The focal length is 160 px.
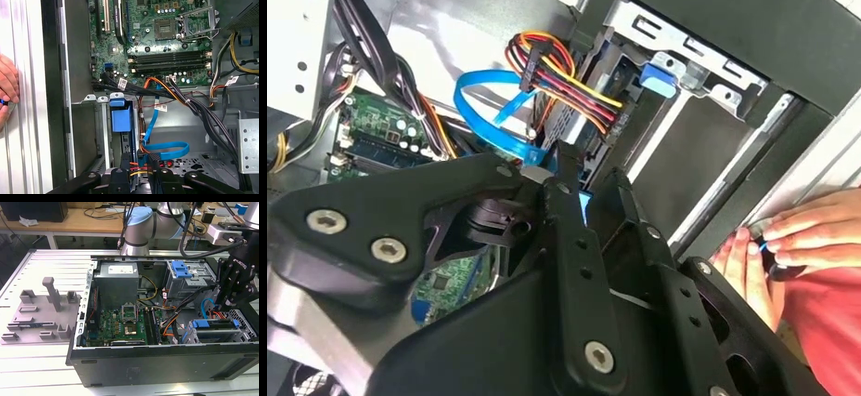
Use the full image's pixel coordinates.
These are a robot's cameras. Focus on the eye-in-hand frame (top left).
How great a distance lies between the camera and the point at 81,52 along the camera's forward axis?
0.28 m

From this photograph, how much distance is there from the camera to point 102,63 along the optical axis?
342mm

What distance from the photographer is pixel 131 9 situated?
1.098 feet

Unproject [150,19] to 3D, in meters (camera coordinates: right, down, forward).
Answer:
(0.045, -0.165, 0.330)

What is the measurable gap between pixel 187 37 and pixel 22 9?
0.39 meters

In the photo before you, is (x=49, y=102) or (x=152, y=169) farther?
(x=49, y=102)

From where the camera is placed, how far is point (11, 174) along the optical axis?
39.0 centimetres

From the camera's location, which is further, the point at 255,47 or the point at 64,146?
the point at 255,47

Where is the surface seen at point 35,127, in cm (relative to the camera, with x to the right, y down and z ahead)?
(-22.4, 7.0, 38.2)

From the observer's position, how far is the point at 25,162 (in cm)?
38.6

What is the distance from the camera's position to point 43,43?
0.19 m

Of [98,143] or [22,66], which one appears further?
[22,66]

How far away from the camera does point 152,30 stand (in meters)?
0.33

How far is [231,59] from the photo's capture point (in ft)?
0.97

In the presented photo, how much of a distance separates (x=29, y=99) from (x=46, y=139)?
0.11 metres

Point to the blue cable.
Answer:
[170, 154]

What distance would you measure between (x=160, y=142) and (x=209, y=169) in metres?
0.11

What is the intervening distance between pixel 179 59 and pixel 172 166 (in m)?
0.21
